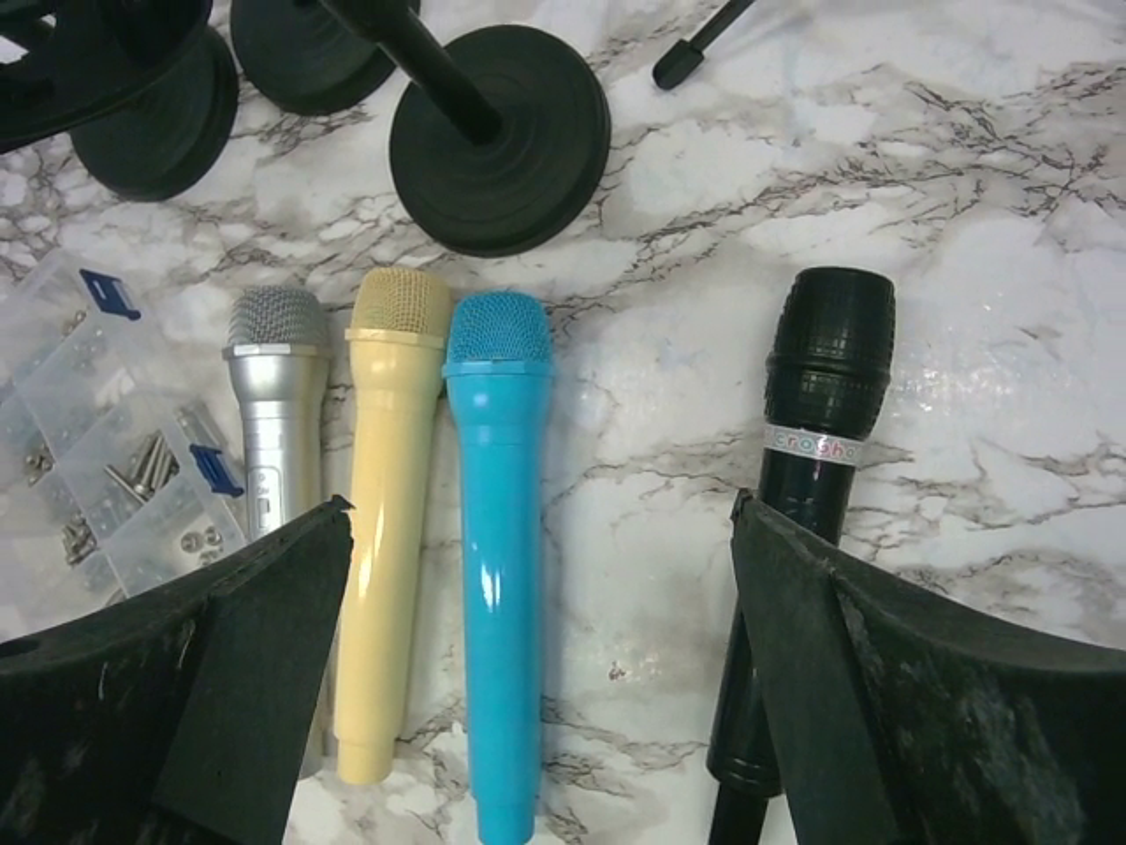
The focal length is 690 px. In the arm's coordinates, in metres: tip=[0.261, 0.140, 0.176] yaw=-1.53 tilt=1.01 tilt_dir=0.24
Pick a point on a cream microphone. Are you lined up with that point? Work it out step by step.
Cream microphone: pixel (400, 317)
Spot straight below the gripper: (663, 507)
Offset right in the picture ≈ -0.103 m
Offset up in the picture ≈ 0.082 m
Picture right, in the arm's axes = (cos(yaw), sin(yaw)) = (cos(-1.53), sin(-1.53)) = (0.041, -0.999)
Picture up, in the arm's axes = (-sin(yaw), cos(yaw)) = (0.999, 0.041)
Move = offset right * picture right + offset up * picture up = -0.103 * (0.041, -0.999) + 0.082 * (0.999, 0.041) = (0.078, 0.106) m
Goal = tip + move = (0.261, 0.140) + (0.078, 0.106) = (0.339, 0.246) m
Length of the move = sqrt(0.078^2 + 0.106^2) = 0.132 m
Lined up (within 0.02 m)? 0.132 >= 0.02, so no
